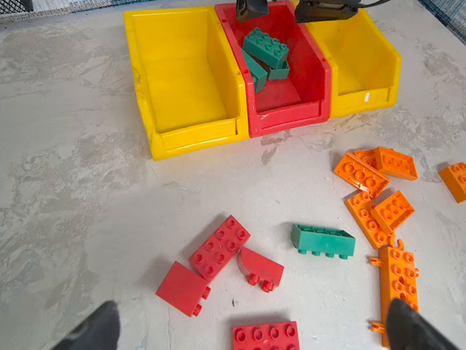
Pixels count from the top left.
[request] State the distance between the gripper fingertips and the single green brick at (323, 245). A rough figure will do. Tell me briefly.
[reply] My estimate: 226 mm.
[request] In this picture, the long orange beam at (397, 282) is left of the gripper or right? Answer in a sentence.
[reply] That's right.
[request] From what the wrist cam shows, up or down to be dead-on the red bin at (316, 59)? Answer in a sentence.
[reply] Shift up.
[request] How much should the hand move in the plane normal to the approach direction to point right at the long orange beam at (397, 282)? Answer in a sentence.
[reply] In the tool frame, pointing the fingers straight at the long orange beam at (397, 282) calls for a shift of 162 mm right and 162 mm down.
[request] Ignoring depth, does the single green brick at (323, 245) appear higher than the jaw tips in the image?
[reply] Yes.
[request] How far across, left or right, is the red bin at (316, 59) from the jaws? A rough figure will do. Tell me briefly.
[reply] Roughly 93 mm right for the red bin at (316, 59).
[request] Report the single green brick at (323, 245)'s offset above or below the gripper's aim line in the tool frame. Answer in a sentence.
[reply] The gripper's vertical error to the single green brick at (323, 245), expressed in its own frame, is 131 mm down.
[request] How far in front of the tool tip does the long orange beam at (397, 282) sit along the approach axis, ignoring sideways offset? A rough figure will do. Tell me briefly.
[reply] 145 mm from the fingertips.
